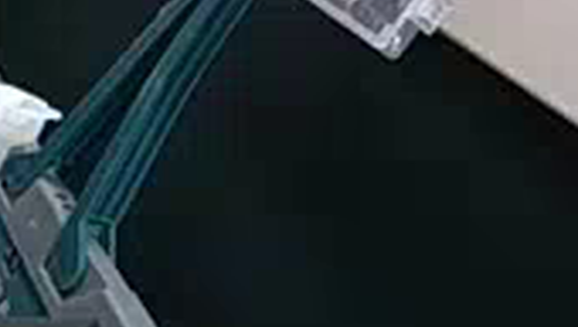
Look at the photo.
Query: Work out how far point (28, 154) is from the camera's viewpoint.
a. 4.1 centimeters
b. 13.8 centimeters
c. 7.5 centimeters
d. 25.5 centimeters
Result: d. 25.5 centimeters
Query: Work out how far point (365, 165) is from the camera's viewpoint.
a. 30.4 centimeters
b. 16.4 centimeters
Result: a. 30.4 centimeters
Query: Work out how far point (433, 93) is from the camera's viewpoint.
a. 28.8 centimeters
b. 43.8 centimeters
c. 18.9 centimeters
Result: a. 28.8 centimeters
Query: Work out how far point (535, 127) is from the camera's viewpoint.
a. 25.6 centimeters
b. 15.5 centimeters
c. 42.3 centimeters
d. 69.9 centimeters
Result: a. 25.6 centimeters
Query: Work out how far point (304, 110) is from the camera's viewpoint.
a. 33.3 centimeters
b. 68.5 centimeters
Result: a. 33.3 centimeters
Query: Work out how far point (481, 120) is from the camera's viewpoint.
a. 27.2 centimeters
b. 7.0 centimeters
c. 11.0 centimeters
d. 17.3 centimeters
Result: a. 27.2 centimeters
